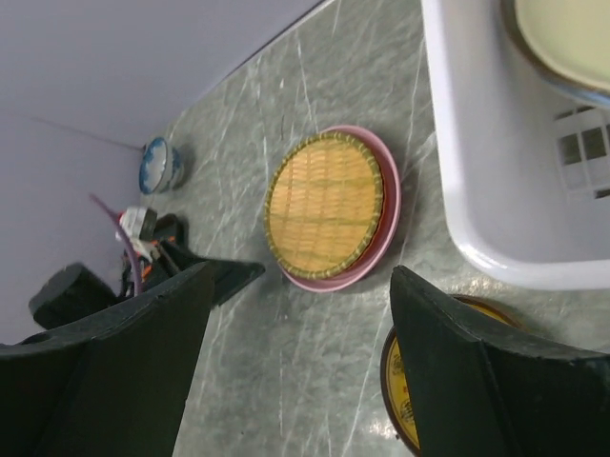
Q: Is the claim 'the plastic bin near (524, 152) is not on the left side of the photo' correct?
A. no
B. yes
A: B.
Q: If a hand at the photo's centre reaches for the plastic bin near (524, 152), does it go right or left?
A. right
B. left
A: A.
